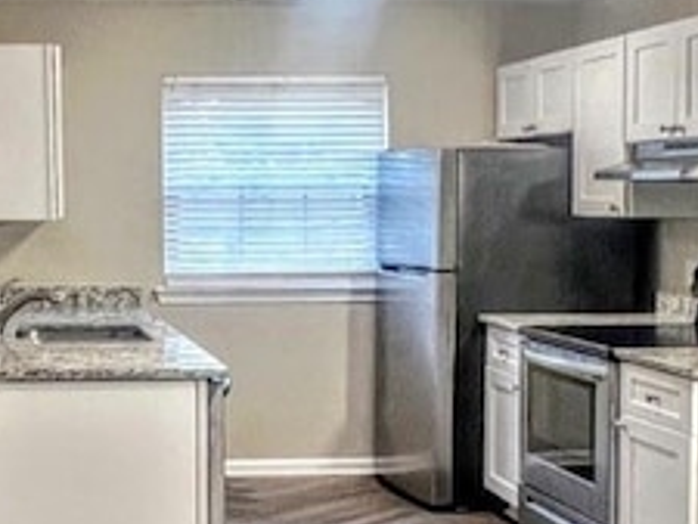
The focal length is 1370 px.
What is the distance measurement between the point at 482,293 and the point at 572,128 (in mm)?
761

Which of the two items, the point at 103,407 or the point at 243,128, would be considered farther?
the point at 243,128

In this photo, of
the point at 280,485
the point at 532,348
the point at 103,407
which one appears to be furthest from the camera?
the point at 280,485

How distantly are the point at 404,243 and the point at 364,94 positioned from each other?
0.87 metres

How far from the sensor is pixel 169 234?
21.1 feet

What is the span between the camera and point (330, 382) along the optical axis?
6.60 meters

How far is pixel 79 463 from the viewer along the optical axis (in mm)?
3943

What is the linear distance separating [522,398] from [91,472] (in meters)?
2.05

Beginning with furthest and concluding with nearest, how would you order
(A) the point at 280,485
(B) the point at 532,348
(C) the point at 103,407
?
(A) the point at 280,485
(B) the point at 532,348
(C) the point at 103,407

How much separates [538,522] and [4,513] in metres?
2.18

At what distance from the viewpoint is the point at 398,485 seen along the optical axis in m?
6.23

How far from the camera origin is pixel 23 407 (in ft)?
12.8

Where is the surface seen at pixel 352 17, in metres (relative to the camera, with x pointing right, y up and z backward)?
(0.00, 1.15, -6.54)

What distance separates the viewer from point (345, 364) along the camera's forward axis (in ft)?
21.7

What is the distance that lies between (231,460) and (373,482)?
2.22 feet

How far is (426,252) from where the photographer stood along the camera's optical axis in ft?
19.4

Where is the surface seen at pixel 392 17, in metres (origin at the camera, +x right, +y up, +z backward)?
(0.19, 1.15, -6.56)

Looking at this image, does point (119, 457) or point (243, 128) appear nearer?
point (119, 457)

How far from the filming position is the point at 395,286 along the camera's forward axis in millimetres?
6285

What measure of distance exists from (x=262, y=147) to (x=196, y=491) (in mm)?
2794

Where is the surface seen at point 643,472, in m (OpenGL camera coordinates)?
(0.92, -0.67, -4.49)

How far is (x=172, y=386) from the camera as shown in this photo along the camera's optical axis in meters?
3.99
